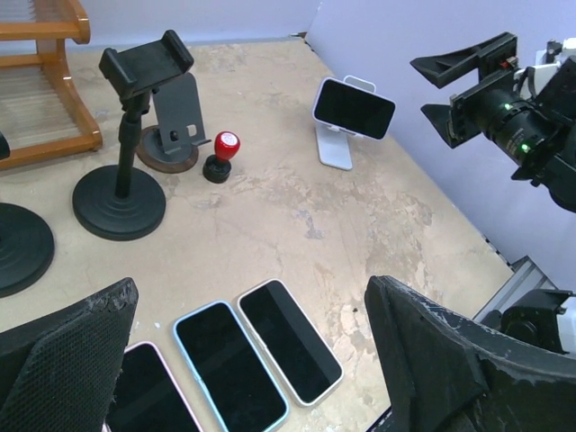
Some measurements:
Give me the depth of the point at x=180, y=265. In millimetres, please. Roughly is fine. 479 millimetres
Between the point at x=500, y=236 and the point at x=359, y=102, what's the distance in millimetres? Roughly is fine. 414 millimetres
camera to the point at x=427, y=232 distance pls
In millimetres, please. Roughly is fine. 710 millimetres
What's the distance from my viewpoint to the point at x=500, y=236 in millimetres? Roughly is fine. 800 millimetres
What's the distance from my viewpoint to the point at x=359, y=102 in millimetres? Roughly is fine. 674 millimetres
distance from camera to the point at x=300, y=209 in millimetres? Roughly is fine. 616 millimetres
